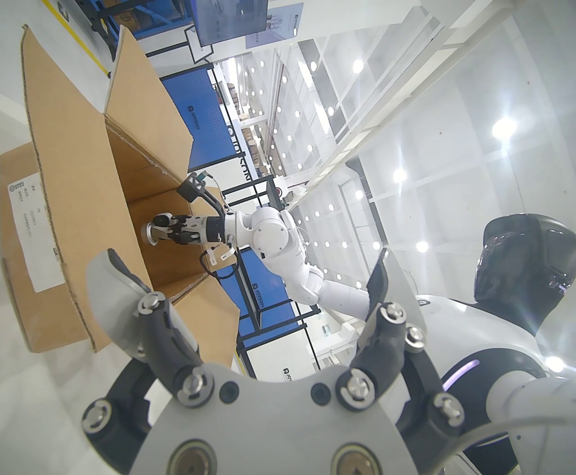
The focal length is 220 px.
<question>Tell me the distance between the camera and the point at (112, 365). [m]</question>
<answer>0.33</answer>
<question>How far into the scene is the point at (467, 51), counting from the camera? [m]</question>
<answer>3.13</answer>
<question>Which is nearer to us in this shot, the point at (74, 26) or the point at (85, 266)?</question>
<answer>point at (85, 266)</answer>
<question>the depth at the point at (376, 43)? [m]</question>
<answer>3.81</answer>
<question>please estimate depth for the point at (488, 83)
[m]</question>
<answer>3.18</answer>
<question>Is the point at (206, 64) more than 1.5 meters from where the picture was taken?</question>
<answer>yep</answer>
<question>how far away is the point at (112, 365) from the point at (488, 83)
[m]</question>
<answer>5.50</answer>
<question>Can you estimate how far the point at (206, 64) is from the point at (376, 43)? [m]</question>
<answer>3.20</answer>
